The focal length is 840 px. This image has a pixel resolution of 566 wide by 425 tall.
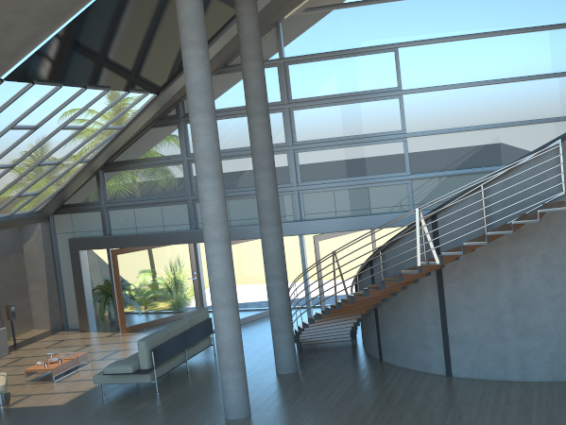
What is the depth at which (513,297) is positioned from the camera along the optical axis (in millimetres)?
12082

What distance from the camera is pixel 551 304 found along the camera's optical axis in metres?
11.9

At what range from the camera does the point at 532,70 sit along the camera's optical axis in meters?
16.8

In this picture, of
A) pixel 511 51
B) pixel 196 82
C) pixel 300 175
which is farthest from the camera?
pixel 300 175

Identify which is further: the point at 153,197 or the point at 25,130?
the point at 153,197

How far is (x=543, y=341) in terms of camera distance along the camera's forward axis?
11944mm

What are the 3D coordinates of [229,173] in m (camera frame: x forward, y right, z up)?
(18.63, -1.18, 0.86)

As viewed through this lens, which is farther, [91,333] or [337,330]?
[91,333]

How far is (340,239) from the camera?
1827cm

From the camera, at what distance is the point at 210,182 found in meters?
11.9

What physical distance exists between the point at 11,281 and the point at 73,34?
10061mm

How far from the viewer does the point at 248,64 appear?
14.0 m

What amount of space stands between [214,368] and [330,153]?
17.4 feet

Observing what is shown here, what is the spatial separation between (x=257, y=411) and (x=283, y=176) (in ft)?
22.8

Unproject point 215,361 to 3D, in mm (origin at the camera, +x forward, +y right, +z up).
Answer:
(15847, -1253, -2798)

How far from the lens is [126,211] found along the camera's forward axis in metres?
19.9

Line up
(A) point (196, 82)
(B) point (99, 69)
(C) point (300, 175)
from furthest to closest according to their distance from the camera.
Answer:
(C) point (300, 175), (B) point (99, 69), (A) point (196, 82)

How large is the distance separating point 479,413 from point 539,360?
5.21 ft

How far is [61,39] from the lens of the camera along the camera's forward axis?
12611mm

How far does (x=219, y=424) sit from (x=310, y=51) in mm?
8783

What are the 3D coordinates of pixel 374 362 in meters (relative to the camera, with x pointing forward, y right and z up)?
(14.34, 1.58, -2.58)

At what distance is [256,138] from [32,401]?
231 inches

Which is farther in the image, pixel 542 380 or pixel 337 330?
pixel 337 330
